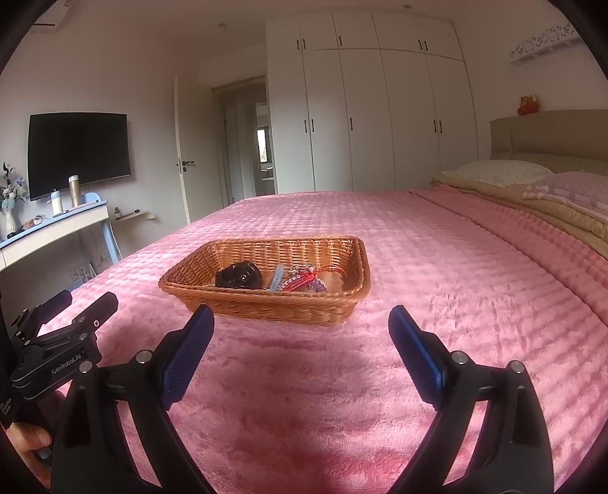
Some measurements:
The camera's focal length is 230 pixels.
<question>Give the 3D distance separating the pale blue strip at (276, 277) and the basket at (266, 304).
Options: 0.08m | 0.03m | 0.05m | 0.13m</question>
<answer>0.08m</answer>
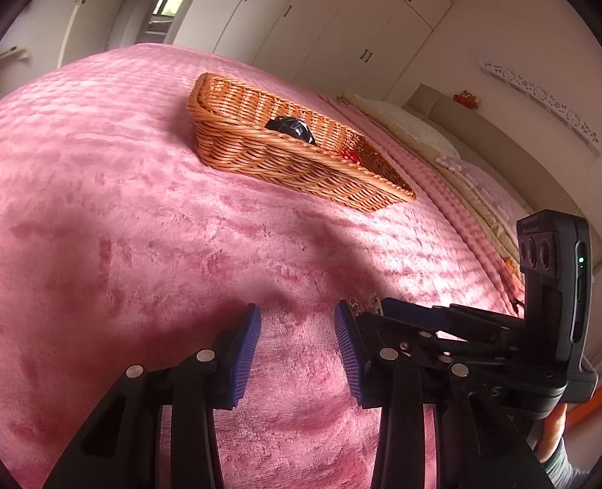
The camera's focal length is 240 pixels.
<question>Give the 3D distance separating the surface at (475, 291) and the surface at (266, 290).
Options: 0.43m | 0.75m</question>
<answer>0.43m</answer>
